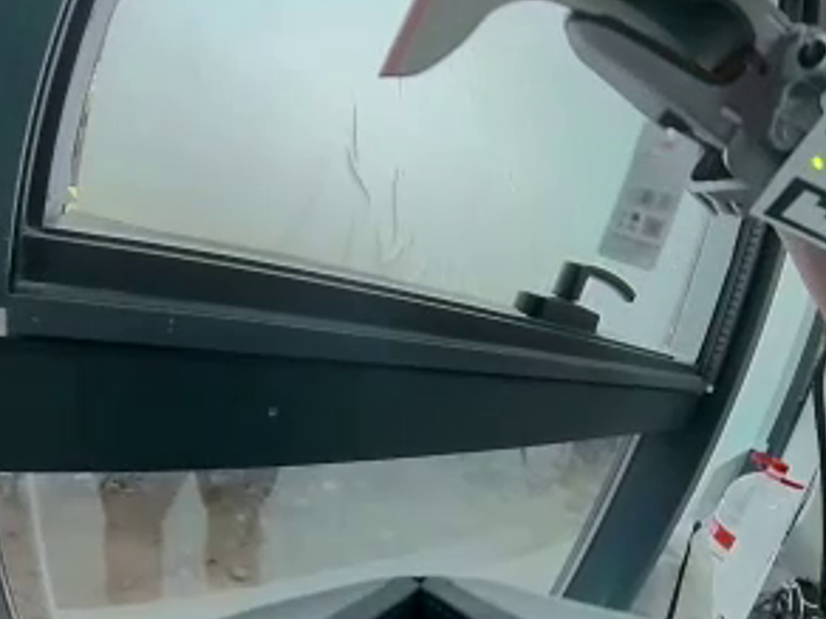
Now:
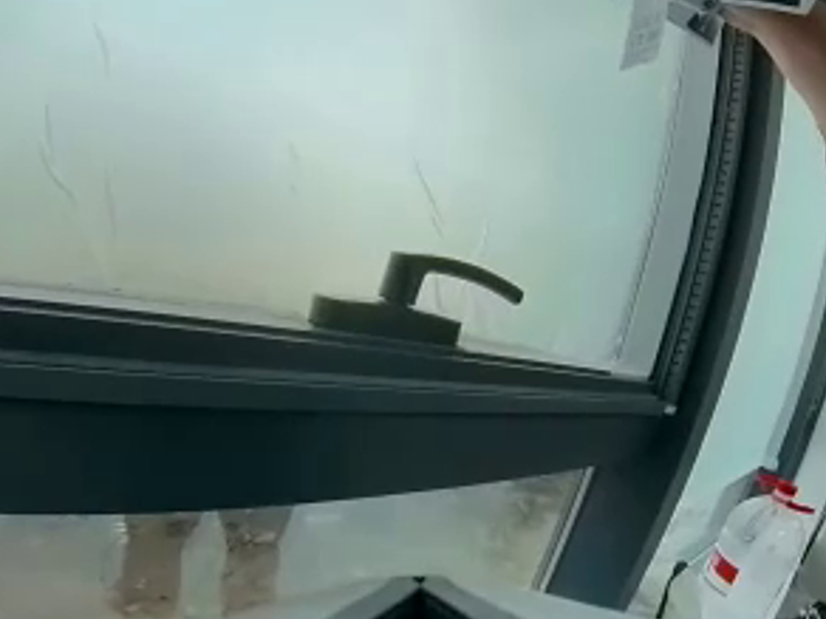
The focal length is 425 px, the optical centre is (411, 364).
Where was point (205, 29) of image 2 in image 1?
[464, 63]
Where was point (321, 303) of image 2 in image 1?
[523, 295]
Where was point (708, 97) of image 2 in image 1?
hidden
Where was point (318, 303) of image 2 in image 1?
[520, 295]
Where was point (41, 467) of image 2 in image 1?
[362, 424]
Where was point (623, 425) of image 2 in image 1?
[669, 399]
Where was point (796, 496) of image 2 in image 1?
[788, 473]
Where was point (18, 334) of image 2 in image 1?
[365, 312]
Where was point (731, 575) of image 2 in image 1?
[728, 542]
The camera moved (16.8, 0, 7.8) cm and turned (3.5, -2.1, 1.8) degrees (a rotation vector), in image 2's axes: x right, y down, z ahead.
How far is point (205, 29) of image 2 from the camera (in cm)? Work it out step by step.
Same point in image 1: (464, 63)
Lens distortion: too large to triangulate
Depth by eye ≈ 20.5 cm
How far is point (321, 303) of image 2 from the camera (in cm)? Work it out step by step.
Same point in image 1: (523, 295)
Lens distortion: small
Corrected for the turn = (523, 295) rotated by (-3.5, 2.1, -1.8) degrees = (537, 317)
Disparity in x = 537 − 321 = 216 px
Pixels from centre = 537 − 411 = 126 px
Depth = (focal length × move right − pixels from centre × move ahead) ÷ disparity = (425 × 16.8 − 126 × 7.8) ÷ 216 = (7140 − 982.8) ÷ 216 = 6157.2 ÷ 216 = 28.5 cm
